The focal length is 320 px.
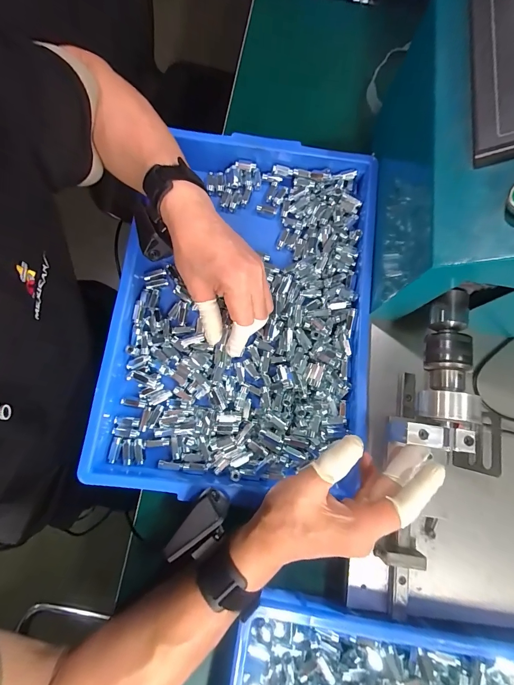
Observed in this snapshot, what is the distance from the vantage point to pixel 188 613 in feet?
0.87

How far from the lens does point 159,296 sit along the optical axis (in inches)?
15.75

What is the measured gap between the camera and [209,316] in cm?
32.5

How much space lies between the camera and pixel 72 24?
3.747ft

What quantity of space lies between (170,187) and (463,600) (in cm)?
50.0

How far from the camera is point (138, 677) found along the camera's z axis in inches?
9.71

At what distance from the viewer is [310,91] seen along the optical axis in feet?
2.39

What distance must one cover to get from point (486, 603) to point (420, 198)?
1.526 ft

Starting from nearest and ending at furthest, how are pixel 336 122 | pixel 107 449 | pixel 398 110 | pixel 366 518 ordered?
pixel 366 518
pixel 107 449
pixel 398 110
pixel 336 122

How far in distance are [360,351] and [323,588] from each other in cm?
26.0

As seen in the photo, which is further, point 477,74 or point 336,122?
point 336,122

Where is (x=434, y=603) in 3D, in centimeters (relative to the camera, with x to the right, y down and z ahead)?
(18.5, 27.2, 33.7)

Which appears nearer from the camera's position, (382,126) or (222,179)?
(222,179)

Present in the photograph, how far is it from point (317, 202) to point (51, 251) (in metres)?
0.31

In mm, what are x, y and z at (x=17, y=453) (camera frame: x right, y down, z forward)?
(-195, 90, 263)

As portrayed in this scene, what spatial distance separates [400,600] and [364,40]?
83.9 cm

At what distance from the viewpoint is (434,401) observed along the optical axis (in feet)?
0.95

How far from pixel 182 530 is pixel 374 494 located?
177 millimetres

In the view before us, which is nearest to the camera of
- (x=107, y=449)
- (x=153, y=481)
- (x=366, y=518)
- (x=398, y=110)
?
(x=366, y=518)

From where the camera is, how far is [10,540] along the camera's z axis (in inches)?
17.05

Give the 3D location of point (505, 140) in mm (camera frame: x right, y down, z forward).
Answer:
(186, -152, 242)

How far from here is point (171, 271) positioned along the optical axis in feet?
1.32

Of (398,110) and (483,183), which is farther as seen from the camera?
(398,110)
